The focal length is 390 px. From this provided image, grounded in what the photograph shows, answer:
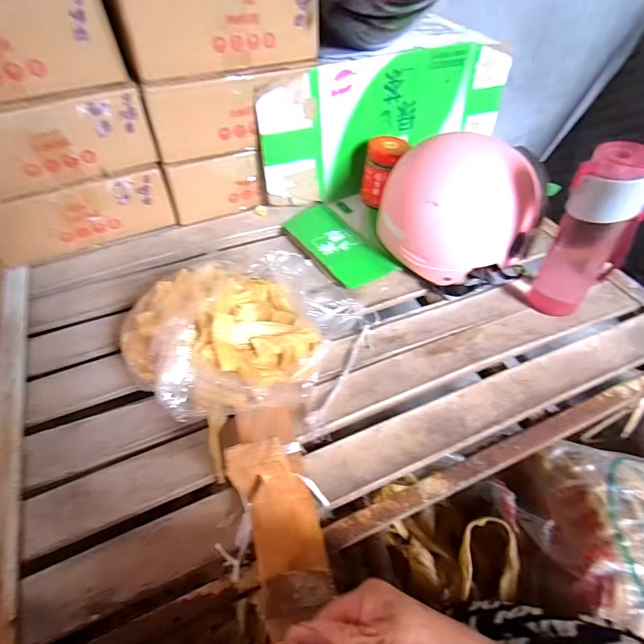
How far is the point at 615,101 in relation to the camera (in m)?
1.226

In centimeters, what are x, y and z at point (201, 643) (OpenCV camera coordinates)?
(-13.9, 37.0, 44.8)

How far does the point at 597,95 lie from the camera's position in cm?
131.3

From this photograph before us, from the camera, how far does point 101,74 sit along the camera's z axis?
1.650 feet

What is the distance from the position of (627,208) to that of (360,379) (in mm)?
358

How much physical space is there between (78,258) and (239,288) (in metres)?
0.325

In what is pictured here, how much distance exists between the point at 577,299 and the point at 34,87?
0.755 meters

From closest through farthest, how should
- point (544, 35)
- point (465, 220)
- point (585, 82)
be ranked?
1. point (465, 220)
2. point (544, 35)
3. point (585, 82)

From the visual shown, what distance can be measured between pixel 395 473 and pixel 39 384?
0.442 meters

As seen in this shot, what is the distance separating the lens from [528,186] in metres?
0.531

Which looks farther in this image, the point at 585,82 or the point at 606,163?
the point at 585,82

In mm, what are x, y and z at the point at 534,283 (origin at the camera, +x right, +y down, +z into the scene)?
(313, -57, 574)

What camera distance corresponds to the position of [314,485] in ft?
1.263

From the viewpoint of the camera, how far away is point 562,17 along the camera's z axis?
1080 millimetres

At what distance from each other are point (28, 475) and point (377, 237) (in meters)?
0.552

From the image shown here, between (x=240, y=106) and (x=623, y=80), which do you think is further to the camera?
(x=623, y=80)

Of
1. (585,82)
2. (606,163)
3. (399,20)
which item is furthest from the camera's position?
(585,82)

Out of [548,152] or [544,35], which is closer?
[544,35]

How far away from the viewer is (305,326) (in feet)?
1.621

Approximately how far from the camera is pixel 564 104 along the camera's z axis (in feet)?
4.306

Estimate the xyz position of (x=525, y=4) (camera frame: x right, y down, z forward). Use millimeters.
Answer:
(540, -842, 1034)

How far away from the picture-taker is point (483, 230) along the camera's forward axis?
54.0 centimetres

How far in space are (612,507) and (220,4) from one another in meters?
0.824
